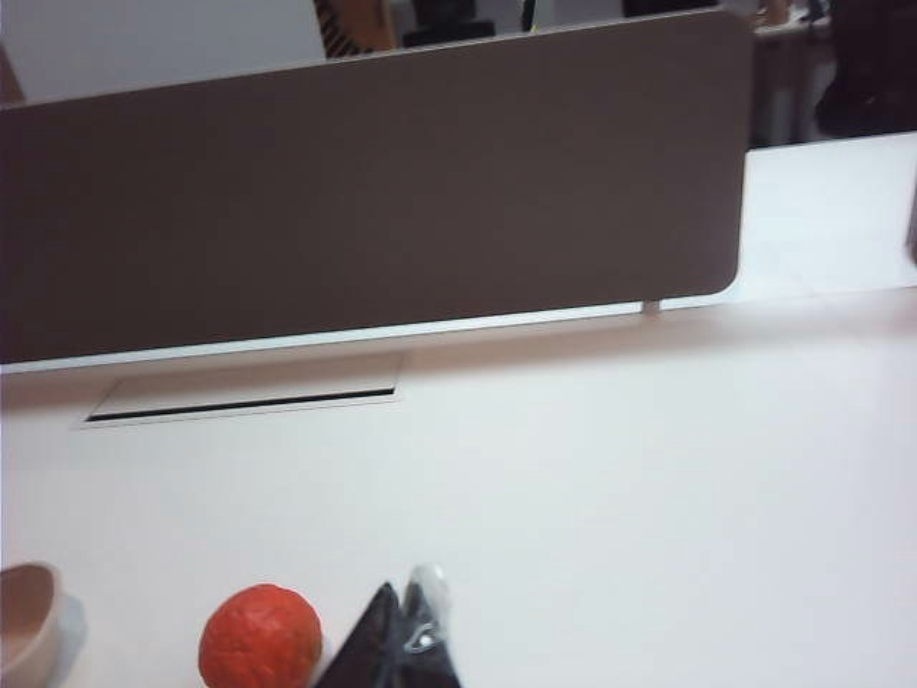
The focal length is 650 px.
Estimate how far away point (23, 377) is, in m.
0.911
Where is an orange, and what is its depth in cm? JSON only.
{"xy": [262, 637], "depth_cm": 39.9}
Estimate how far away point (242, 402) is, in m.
0.776
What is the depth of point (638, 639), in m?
0.437
